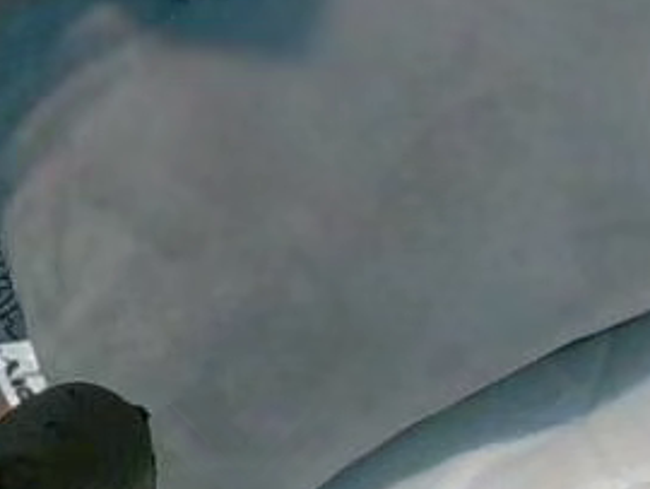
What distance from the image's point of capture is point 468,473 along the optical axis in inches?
12.40

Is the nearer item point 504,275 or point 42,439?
point 42,439

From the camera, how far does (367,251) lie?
0.284 metres

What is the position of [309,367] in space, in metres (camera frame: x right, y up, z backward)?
(-0.004, -0.036, -0.285)

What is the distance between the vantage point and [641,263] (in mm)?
310

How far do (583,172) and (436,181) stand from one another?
46mm

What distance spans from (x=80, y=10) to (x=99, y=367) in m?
0.113

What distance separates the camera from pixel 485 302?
29.6 centimetres

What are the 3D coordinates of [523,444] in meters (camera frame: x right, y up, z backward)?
(0.066, -0.067, -0.320)

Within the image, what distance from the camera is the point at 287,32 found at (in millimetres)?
298

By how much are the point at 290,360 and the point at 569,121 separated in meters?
0.109

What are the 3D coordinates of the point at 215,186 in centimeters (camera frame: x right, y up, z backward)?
(-3.0, 1.5, -28.4)

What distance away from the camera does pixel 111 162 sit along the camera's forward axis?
0.292m

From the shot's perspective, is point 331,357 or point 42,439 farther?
point 331,357

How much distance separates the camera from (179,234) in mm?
282

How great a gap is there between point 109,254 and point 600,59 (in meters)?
0.155

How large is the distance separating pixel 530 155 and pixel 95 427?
0.221 meters

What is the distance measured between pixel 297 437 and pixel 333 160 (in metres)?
0.081

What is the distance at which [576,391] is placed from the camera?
1.088 feet

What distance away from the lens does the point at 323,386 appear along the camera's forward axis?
11.31 inches
